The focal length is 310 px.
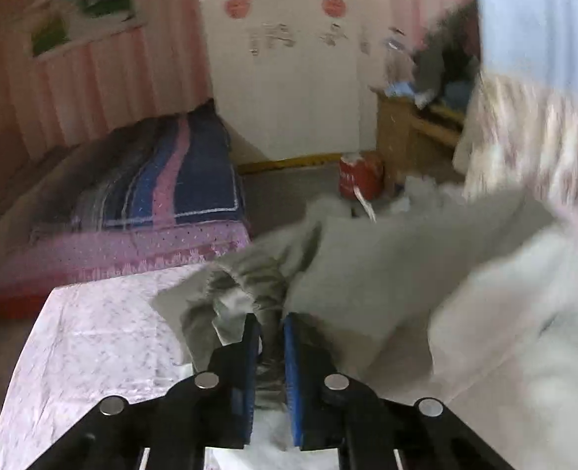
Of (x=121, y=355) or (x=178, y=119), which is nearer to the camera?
(x=121, y=355)

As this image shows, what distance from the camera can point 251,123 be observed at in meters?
2.343

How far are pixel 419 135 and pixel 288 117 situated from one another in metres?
1.117

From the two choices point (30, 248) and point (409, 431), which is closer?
point (409, 431)

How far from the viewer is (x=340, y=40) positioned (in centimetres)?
211.4

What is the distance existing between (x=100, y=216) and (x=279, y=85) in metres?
1.759

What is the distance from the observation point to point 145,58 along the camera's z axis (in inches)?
89.75

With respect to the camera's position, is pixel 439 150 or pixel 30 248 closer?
pixel 30 248

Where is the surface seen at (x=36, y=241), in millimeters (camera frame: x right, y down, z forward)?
(-1072, 13, 978)

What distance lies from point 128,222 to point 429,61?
1675 millimetres

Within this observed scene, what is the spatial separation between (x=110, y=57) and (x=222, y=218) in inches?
93.82

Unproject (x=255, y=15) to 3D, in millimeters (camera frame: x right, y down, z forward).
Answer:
(-223, -1675, 1880)

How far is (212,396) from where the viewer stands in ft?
0.221

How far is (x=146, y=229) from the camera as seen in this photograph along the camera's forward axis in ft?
3.552

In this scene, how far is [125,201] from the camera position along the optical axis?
3.531 ft

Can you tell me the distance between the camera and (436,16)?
1.649 m

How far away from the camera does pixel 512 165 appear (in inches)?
18.63
